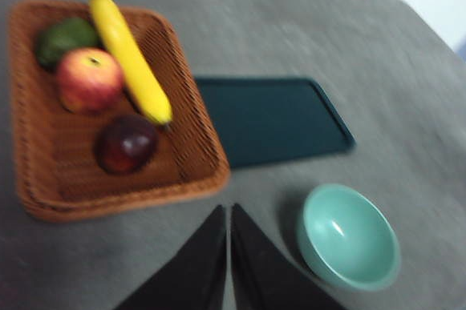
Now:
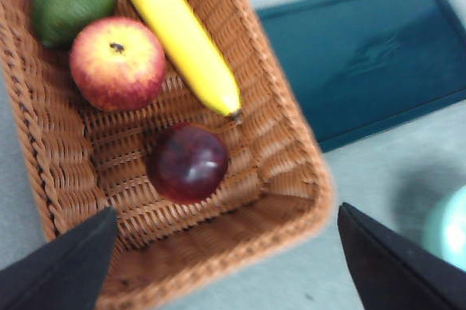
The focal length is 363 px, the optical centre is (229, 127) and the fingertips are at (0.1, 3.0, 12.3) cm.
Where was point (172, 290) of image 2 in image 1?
[100, 207]
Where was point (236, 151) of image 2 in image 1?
[165, 155]
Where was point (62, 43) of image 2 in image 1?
[52, 63]
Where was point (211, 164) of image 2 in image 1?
[142, 139]
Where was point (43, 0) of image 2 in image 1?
[47, 35]
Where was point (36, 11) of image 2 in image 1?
[40, 41]
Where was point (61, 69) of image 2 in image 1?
[46, 83]
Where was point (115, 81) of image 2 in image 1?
[87, 80]
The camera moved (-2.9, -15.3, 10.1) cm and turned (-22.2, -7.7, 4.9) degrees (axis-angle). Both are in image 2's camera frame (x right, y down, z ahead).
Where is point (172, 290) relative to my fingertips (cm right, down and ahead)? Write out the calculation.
In image 1: (100, 207)
Lens distortion: small
With the camera's turn undone = (100, 207) rotated by (22.2, 7.7, -4.9) degrees = (155, 72)
Disparity in y = 72 - 290 = -218 px
Pixels from centre = 72 - 127 = -55 px
Depth = (focal length * move down - pixels from centre * move ahead) / disparity = (363 * (-15.3) - (-55) * 10.1) / (-218) = (-5553.9 - (-555.5)) / (-218) = -4998.4 / (-218) = 22.9 cm
Right of the camera = (x - centre x) * depth / focal length = (172 - 229) * 22.9 / 363 = -3.6 cm
Down from the camera = (y - centre y) * depth / focal length = (290 - 127) * 22.9 / 363 = 10.3 cm
From the fingertips = (right, down, depth) - fingertips = (-3.6, 10.3, 22.9) - (0.1, 3.0, 12.3) = (-3.7, 7.3, 10.6) cm
Would closing now pinch that exact spot? no
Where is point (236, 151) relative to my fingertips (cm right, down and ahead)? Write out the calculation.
In image 1: (165, 155)
Lens distortion: small
With the camera's turn undone = (165, 155) rotated by (22.2, 7.7, -4.9) degrees = (210, 15)
Disparity in y = 15 - 151 = -136 px
Pixels from centre = 15 - 127 = -112 px
Depth = (focal length * move down - pixels from centre * move ahead) / disparity = (363 * (-15.3) - (-112) * 10.1) / (-136) = (-5553.9 - (-1131.2)) / (-136) = -4422.7 / (-136) = 32.5 cm
Right of the camera = (x - centre x) * depth / focal length = (236 - 229) * 32.5 / 363 = 0.6 cm
Down from the camera = (y - centre y) * depth / focal length = (151 - 127) * 32.5 / 363 = 2.1 cm
From the fingertips = (right, down, depth) - fingertips = (0.6, 2.1, 32.5) - (0.1, 3.0, 12.3) = (0.5, -0.9, 20.2) cm
Would closing now pinch that exact spot? no
